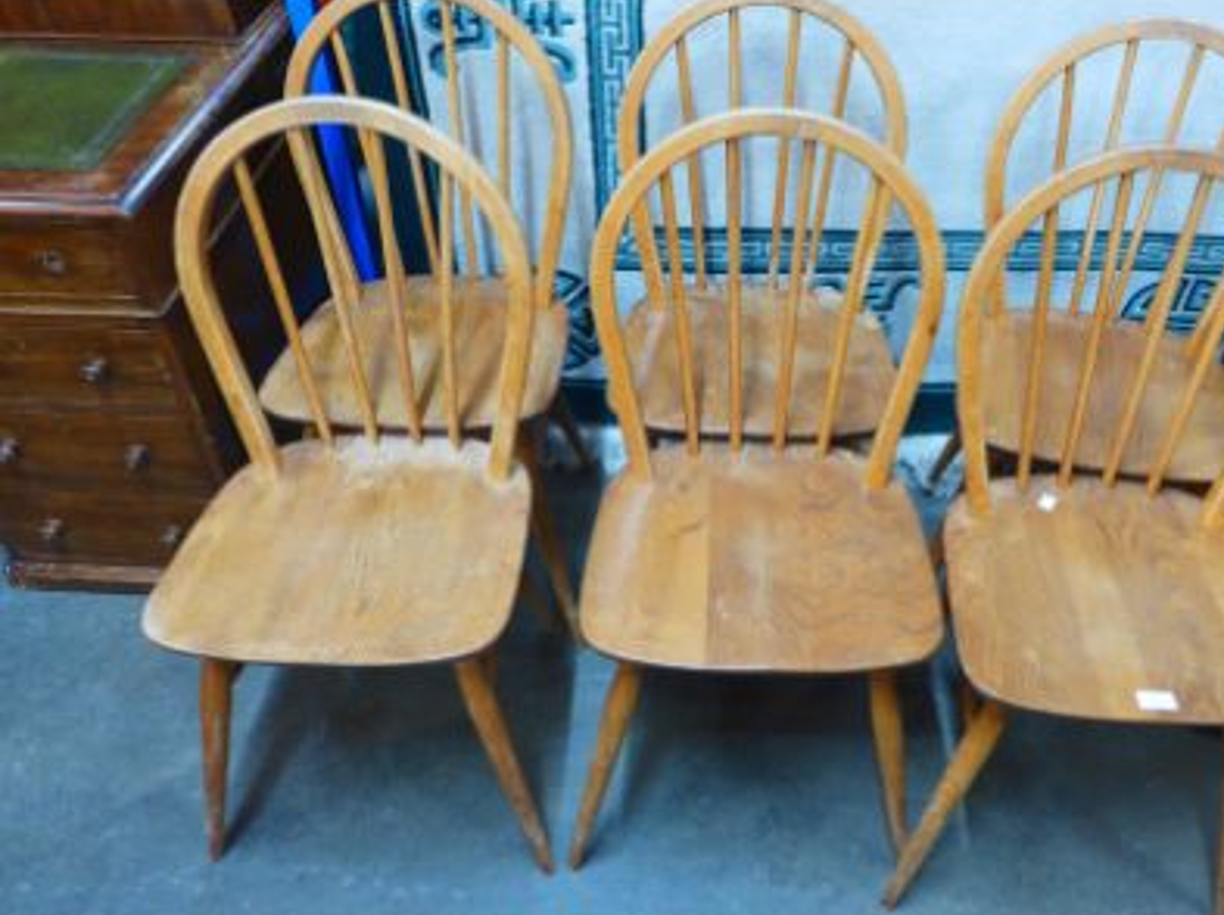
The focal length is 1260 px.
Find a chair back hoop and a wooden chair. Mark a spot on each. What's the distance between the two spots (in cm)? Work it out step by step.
Chair back hoop: at (331, 250), depth ≈ 144.1 cm
Wooden chair: at (1110, 533), depth ≈ 144.9 cm
Difference across the image ≈ 94.9 cm
Depth difference = 144.9 - 144.1 = 0.8 cm
Total distance = √(difference across the image² + depth difference²) = √(94.9² + 0.8²) = 94.9 cm
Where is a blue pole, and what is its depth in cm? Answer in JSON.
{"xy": [331, 135], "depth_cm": 182.5}
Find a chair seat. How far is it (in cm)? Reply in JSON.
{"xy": [350, 558], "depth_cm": 138.9}
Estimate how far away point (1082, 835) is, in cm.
160.7
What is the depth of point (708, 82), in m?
1.765
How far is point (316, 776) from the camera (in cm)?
164.1
